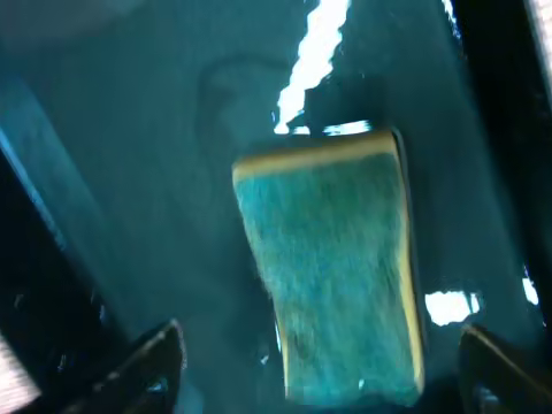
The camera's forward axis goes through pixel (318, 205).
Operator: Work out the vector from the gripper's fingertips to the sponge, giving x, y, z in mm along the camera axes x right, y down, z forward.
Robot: (1, -38, 26)
